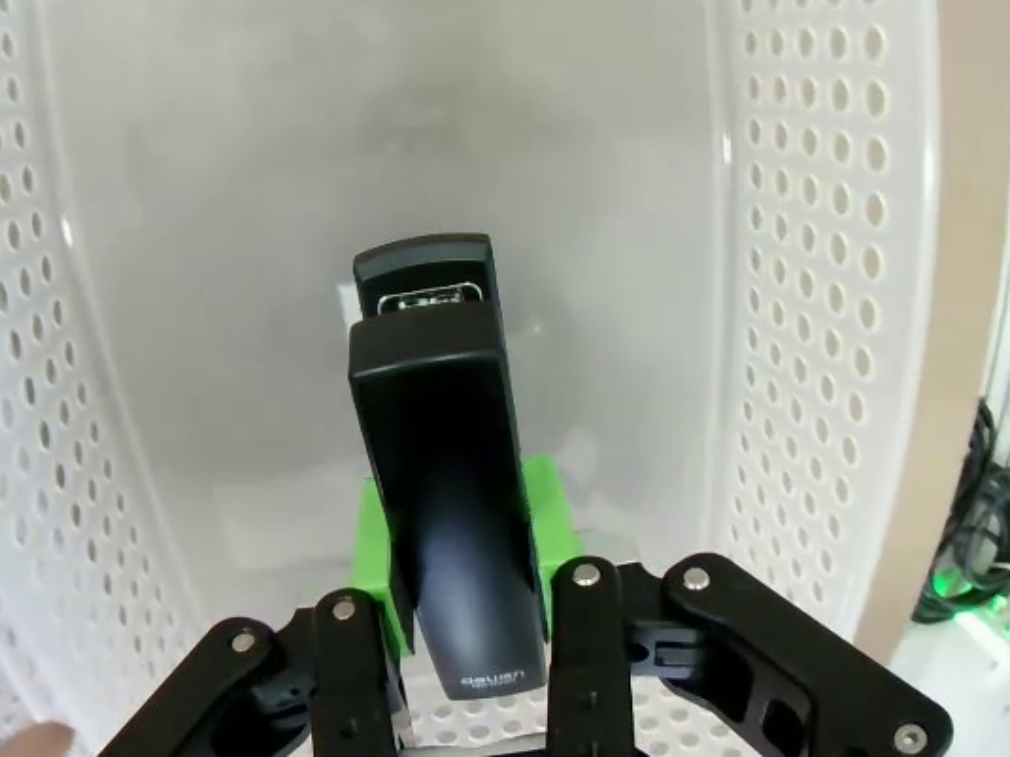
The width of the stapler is 1.0 inches.
